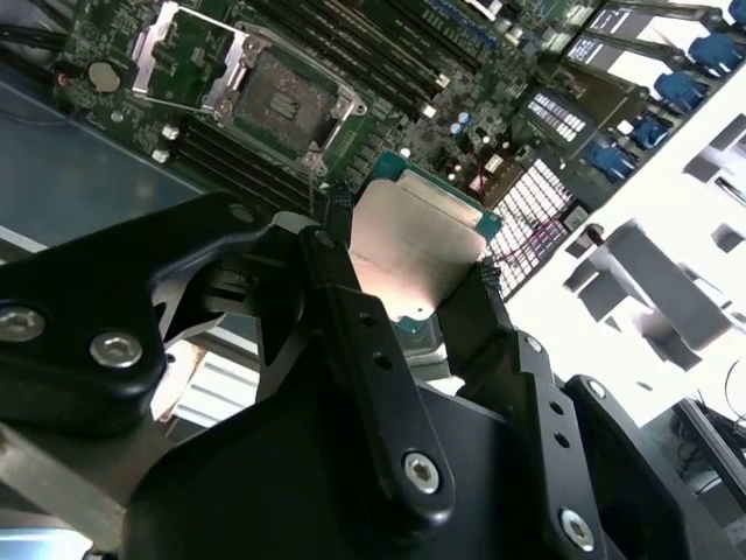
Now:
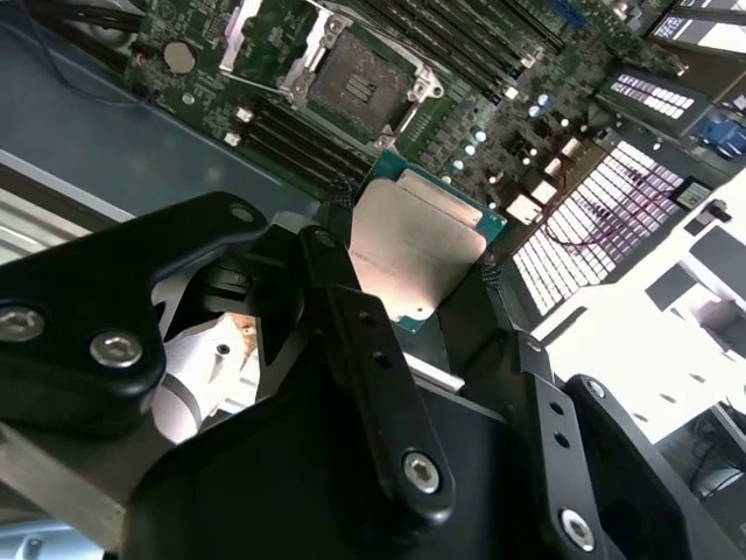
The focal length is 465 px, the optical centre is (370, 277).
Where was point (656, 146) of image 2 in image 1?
[562, 166]
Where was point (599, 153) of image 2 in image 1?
[519, 170]
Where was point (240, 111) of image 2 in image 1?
[165, 129]
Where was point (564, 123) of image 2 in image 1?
[486, 140]
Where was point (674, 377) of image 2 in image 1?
[621, 385]
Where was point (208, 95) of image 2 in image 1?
[136, 112]
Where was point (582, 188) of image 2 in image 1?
[502, 204]
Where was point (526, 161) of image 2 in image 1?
[451, 177]
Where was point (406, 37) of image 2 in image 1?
[324, 58]
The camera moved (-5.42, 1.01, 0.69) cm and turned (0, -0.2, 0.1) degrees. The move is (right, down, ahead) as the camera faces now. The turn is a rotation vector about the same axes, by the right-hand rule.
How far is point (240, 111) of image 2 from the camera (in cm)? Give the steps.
In image 1: (165, 129)
Lens distortion: small
With the camera's turn undone = (165, 129) rotated by (0, 0.2, -0.1) degrees = (167, 130)
Disparity in x = 167 - 240 = -73 px
Pixels from centre = 167 - 370 = -203 px
Depth = (focal length × move right - pixels from centre × move ahead) / disparity = (465 × (-5.42) - (-203) × 0.69) / (-73) = (-2520.3 - (-140.07)) / (-73) = -2380.23 / (-73) = 32.6 cm
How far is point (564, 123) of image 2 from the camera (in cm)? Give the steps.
In image 1: (486, 140)
Lens distortion: small
With the camera's turn undone = (486, 140) rotated by (0, 0.2, -0.1) degrees = (487, 140)
Disparity in x = 487 - 564 = -77 px
Pixels from centre = 487 - 370 = 117 px
Depth = (focal length × move right - pixels from centre × move ahead) / disparity = (465 × (-5.42) - 117 × 0.69) / (-77) = (-2520.3 - 80.73) / (-77) = -2601.03 / (-77) = 33.8 cm
